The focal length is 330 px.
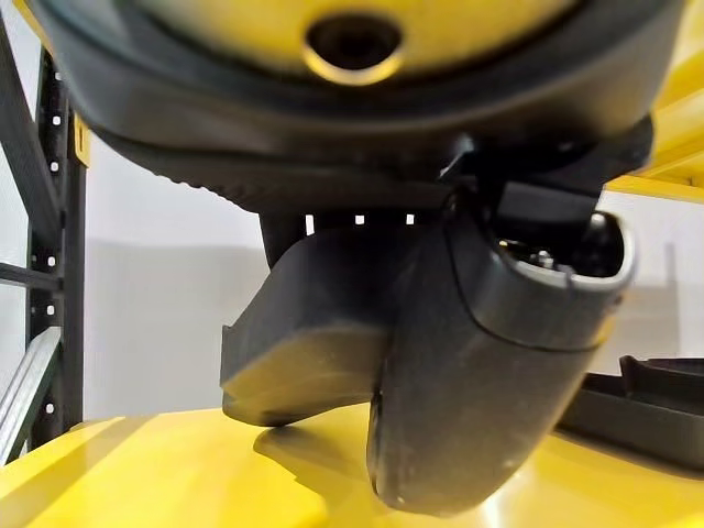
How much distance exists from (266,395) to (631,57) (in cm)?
13.6

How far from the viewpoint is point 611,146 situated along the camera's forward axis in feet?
0.162

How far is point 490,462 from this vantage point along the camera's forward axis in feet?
0.237

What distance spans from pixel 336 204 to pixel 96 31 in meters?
0.050

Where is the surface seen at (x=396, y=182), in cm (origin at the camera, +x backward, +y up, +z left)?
(-6.8, 2.0, -0.6)

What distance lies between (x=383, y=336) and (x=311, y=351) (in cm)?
2.7

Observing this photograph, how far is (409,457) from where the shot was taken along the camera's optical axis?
0.078 metres

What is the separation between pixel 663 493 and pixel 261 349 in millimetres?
124

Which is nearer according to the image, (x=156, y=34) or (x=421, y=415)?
(x=156, y=34)

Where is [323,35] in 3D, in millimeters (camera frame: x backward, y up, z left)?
(-46, 33, 6)

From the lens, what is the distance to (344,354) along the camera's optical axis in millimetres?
86

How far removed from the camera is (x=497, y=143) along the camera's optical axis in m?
0.052

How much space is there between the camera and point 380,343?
7.7cm

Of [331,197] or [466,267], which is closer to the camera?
[466,267]

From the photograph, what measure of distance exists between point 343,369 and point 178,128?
2.64 inches

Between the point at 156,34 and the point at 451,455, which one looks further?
the point at 451,455

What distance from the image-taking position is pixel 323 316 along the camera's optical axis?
85 millimetres

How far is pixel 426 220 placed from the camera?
85 millimetres

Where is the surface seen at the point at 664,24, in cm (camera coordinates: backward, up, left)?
(-3.9, 3.0, -3.6)

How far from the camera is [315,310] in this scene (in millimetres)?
89
